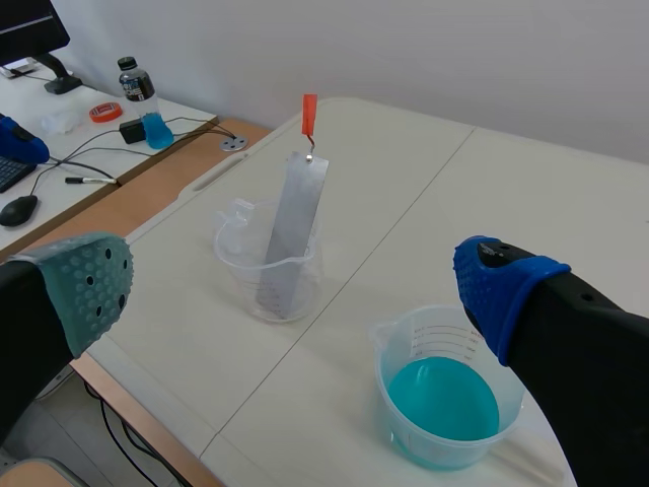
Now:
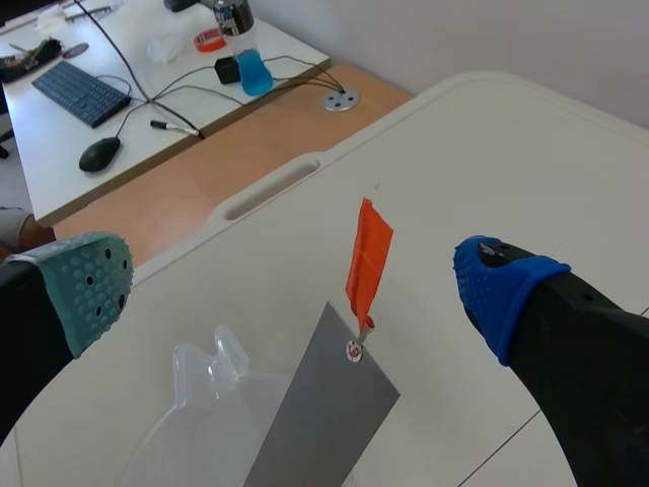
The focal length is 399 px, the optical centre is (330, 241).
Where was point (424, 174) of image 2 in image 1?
[312, 149]
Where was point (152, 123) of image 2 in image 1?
[67, 179]
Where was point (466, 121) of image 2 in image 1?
[330, 121]
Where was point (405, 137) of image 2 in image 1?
[296, 134]
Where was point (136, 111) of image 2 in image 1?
[46, 172]
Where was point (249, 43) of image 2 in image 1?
[153, 106]
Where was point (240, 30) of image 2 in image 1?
[145, 96]
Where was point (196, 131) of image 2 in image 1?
[113, 180]
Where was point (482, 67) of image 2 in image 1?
[333, 104]
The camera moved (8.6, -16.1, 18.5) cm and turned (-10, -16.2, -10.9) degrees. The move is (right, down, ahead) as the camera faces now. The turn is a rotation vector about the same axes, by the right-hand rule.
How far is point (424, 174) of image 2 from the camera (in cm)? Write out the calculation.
Same point in image 1: (312, 149)
Lens distortion: small
Without the rotation = (312, 149) rotated by (10, 16.2, 10.9) degrees = (456, 76)
Parallax in y = 76 - 174 = -98 px
Pixels from centre = 76 - 241 = -165 px
Depth = (focal length · move down - pixels from centre · move ahead) / parallax = (399 · (-16.1) - (-165) · 18.5) / (-98) = (-6423.9 - (-3052.5)) / (-98) = -3371.4 / (-98) = 34.4 cm
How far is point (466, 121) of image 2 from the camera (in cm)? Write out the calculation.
Same point in image 1: (330, 121)
Lens distortion: small
Without the rotation = (330, 121) rotated by (10, 16.2, 10.9) degrees = (483, 45)
Parallax in y = 45 - 121 = -76 px
Pixels from centre = 45 - 241 = -196 px
Depth = (focal length · move down - pixels from centre · move ahead) / parallax = (399 · (-16.1) - (-196) · 18.5) / (-76) = (-6423.9 - (-3626)) / (-76) = -2797.9 / (-76) = 36.8 cm
